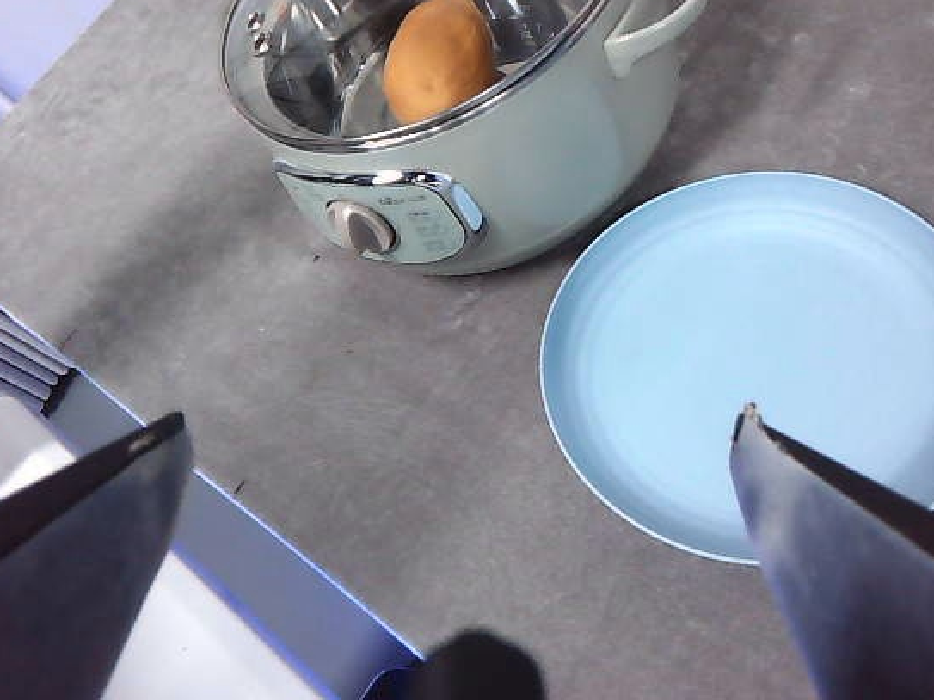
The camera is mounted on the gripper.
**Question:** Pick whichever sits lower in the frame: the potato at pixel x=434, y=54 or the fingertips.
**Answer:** the fingertips

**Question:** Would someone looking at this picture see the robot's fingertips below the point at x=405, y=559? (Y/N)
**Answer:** N

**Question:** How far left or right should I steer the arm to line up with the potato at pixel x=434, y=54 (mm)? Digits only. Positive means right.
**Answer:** -16

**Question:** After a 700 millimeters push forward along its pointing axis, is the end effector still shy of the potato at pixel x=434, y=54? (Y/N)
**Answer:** N

